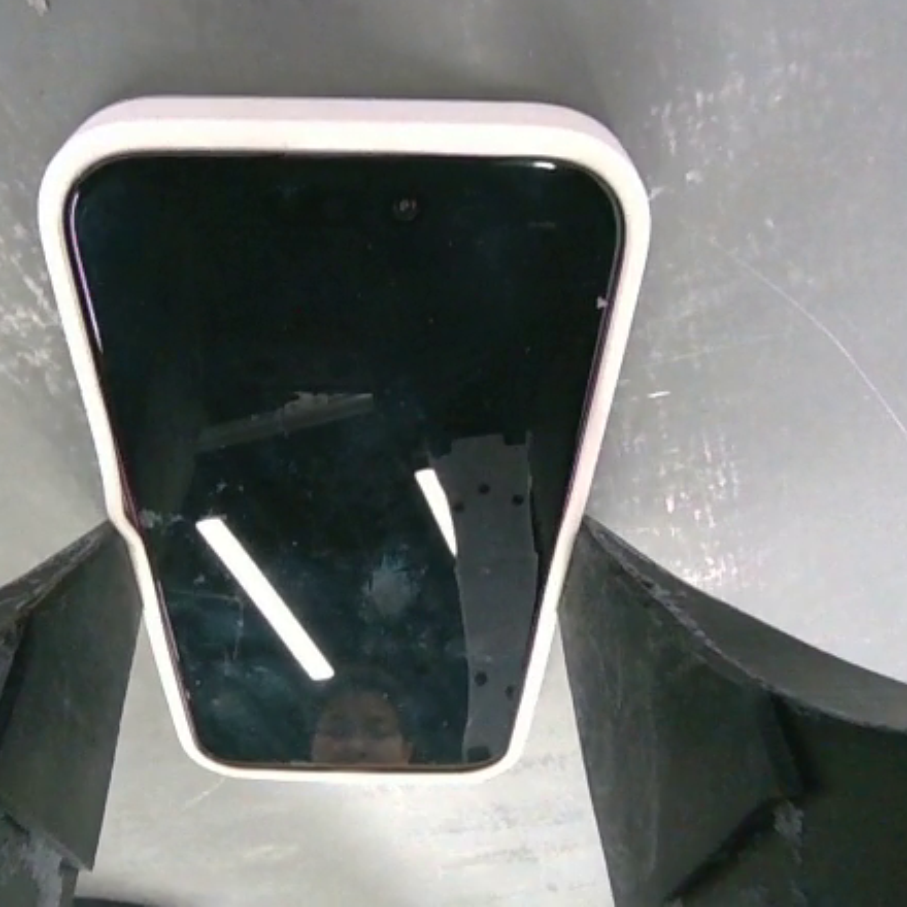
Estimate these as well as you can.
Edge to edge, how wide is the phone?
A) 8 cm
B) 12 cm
A

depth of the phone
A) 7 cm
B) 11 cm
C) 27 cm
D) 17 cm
B

